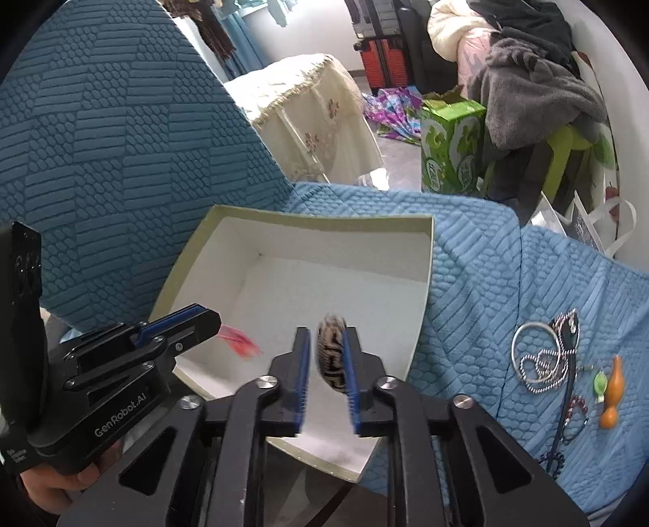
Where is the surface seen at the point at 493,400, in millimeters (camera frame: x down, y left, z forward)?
(122, -160, 169)

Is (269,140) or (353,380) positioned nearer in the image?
(353,380)

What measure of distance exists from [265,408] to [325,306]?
0.714ft

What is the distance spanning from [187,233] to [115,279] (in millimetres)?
107

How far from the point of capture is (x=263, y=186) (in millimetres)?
359

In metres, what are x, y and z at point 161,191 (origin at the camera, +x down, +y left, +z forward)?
(-0.090, 0.184, 0.232)

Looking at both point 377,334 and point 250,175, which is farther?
point 250,175

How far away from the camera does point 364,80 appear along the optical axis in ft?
5.12

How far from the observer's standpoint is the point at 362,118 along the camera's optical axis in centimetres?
63.2

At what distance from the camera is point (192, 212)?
27.4 cm

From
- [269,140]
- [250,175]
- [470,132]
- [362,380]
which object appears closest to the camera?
[362,380]

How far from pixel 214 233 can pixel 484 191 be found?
0.83 m

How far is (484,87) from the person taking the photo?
43.8cm

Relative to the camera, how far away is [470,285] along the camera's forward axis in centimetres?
23.1

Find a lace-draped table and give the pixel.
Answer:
[308,106]

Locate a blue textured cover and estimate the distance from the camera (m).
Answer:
[486, 259], 0.240 m

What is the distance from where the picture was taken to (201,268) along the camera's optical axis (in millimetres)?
272

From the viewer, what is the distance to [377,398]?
6.8 centimetres
